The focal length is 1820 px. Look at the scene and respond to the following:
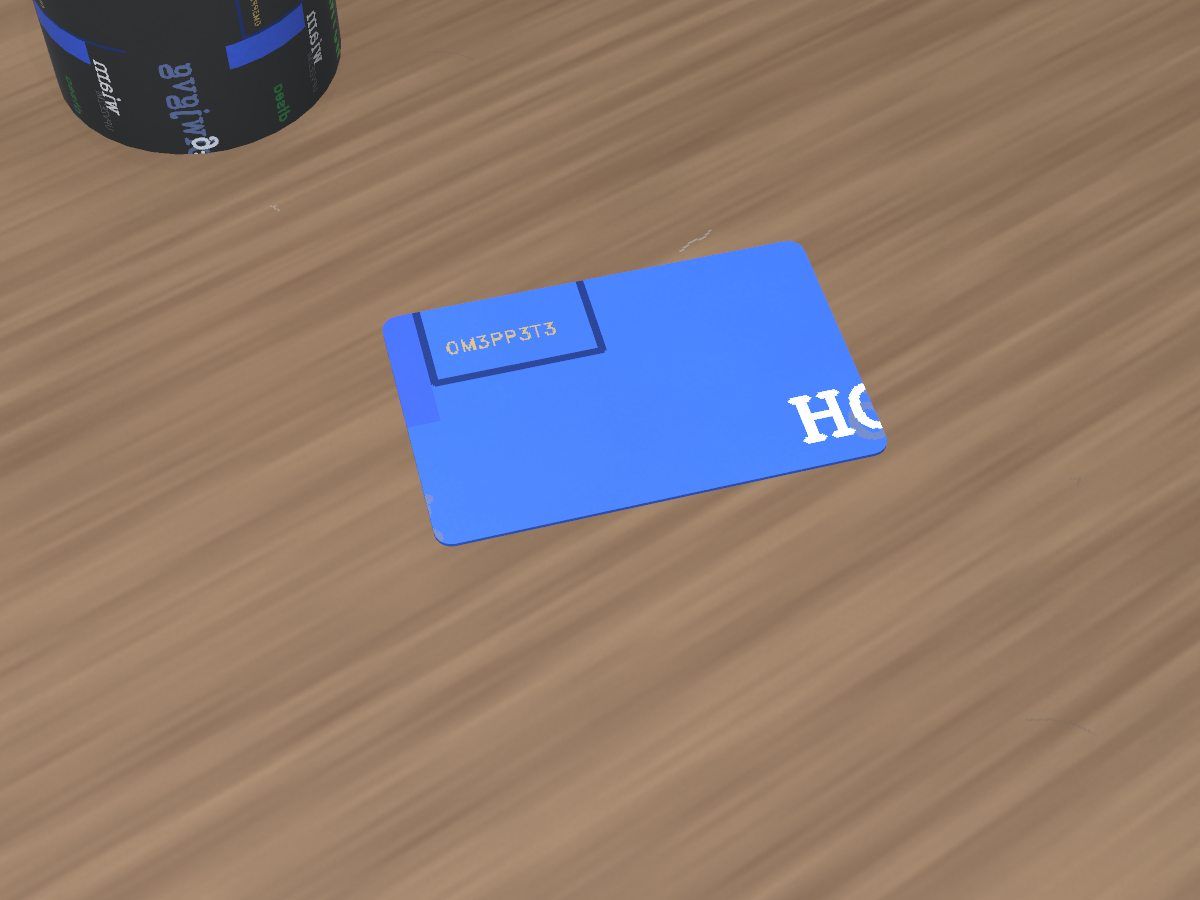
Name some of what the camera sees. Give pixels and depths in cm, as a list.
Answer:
- card (626, 391): 34.4 cm

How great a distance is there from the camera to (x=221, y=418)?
34.0cm

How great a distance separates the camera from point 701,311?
0.36m

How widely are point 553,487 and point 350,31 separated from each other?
0.13 m

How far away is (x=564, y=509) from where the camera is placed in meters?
0.33

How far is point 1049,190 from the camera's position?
377 millimetres

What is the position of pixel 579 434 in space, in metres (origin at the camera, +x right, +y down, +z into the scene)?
(-0.004, -0.003, 0.338)

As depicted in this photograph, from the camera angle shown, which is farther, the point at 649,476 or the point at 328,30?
the point at 328,30

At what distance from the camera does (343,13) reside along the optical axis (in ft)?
1.33

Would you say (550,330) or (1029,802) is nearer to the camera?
(1029,802)

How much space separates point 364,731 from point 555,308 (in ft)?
0.32

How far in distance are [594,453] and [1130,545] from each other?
98mm

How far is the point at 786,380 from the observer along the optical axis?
1.137 feet

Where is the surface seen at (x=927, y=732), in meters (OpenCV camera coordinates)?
(0.055, 0.047, 0.305)

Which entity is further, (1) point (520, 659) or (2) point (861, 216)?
(2) point (861, 216)

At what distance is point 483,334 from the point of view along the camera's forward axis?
35.2cm

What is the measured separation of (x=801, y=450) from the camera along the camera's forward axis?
13.27 inches

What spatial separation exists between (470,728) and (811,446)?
84mm
